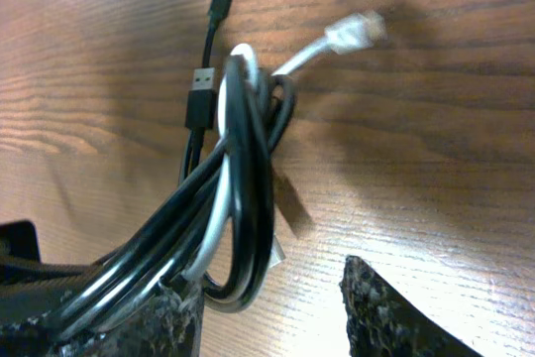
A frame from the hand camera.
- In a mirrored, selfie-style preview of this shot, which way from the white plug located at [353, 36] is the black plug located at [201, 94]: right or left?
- right
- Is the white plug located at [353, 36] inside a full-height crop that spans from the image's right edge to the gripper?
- yes
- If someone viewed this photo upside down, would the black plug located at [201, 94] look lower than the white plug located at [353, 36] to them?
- no
